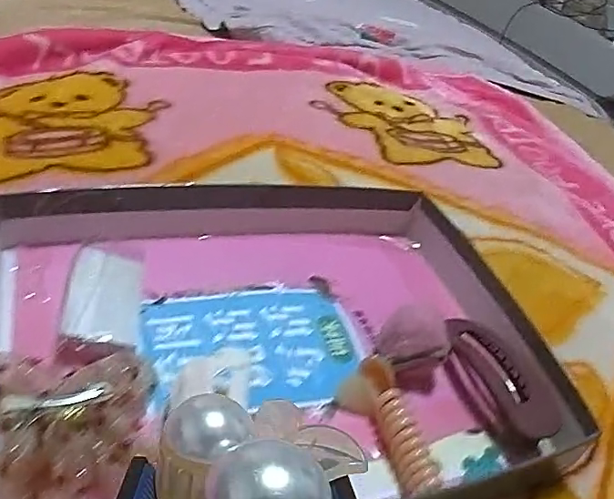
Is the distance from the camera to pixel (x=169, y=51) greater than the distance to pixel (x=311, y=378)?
Yes

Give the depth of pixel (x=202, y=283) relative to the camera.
32.9cm

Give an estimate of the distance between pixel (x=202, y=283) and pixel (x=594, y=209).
47.4cm

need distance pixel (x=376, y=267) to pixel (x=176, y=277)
13.9cm

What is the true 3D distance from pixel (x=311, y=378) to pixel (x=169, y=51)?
49.9cm

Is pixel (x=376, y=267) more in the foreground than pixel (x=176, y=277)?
No

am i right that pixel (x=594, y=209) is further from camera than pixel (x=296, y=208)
Yes

